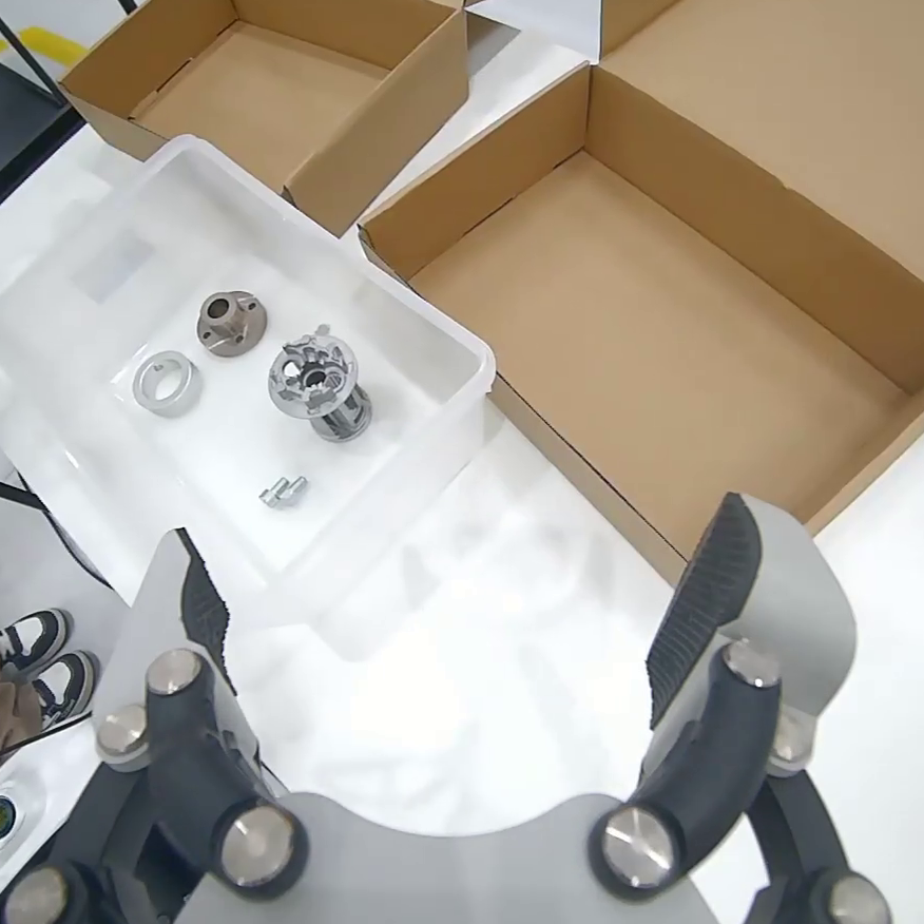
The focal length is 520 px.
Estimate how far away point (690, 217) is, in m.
0.372
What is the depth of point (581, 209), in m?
0.403
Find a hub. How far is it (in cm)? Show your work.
Pixel: (228, 325)
Edge pixels: (197, 323), (267, 323)
Size in pixels = 267 - 197 = 70 px
Real size ≈ 5.1 cm
Depth = focal length · real size / size in pixels = 520 · 5.1 / 70 = 37.9 cm
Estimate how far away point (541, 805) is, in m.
0.279
